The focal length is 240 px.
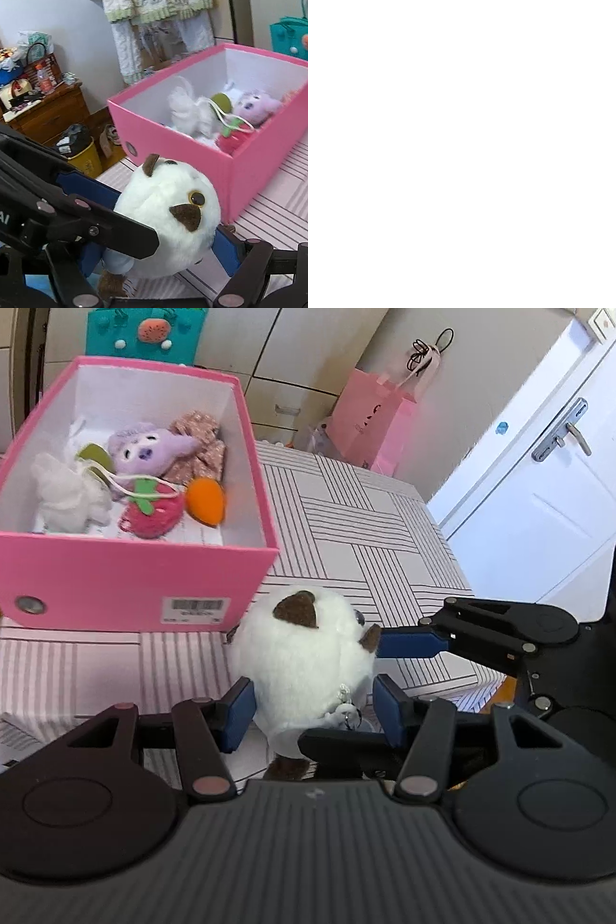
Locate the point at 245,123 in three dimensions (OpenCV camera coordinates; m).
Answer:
(0.140, -0.049, 0.361)

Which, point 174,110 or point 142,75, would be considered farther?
point 142,75

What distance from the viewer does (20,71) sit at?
1.222 meters

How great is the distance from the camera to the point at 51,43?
4.395 ft

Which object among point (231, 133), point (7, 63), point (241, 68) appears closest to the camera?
point (231, 133)

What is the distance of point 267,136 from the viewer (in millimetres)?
241

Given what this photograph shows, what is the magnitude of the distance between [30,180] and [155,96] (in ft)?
1.054

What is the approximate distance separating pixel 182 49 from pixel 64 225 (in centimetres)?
163.9

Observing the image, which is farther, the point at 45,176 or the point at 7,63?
the point at 7,63

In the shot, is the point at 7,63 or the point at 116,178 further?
the point at 7,63

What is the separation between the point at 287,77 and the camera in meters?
0.384

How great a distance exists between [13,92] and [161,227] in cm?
138.4

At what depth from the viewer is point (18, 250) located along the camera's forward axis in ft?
0.248

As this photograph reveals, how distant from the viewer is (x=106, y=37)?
1.627 meters

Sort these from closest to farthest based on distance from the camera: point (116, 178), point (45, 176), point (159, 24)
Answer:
point (45, 176) < point (116, 178) < point (159, 24)

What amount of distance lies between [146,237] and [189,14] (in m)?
1.302

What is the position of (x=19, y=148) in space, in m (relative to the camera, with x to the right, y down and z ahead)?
(-0.092, -0.005, 0.151)

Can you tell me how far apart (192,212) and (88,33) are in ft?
5.632

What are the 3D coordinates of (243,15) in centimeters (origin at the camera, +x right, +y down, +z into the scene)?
(48.4, -77.1, 114.1)

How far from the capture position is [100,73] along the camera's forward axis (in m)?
1.720

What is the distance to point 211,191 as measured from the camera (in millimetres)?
155

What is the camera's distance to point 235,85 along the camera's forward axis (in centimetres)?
49.7

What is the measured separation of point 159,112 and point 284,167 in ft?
0.718
